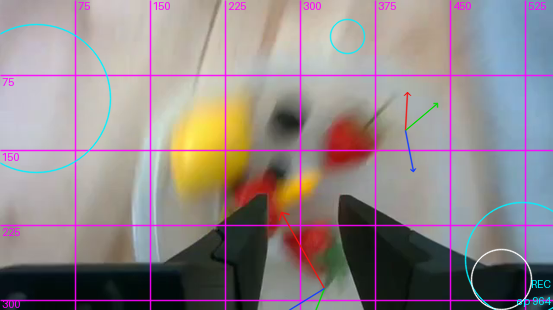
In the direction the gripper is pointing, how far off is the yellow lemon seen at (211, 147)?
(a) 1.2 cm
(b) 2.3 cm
(b)
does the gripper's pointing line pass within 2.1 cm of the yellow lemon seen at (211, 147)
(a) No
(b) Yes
(a)
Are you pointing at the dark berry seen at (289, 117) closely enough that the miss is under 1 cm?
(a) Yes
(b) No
(b)
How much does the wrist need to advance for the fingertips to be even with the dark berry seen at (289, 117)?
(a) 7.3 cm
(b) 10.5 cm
(a)
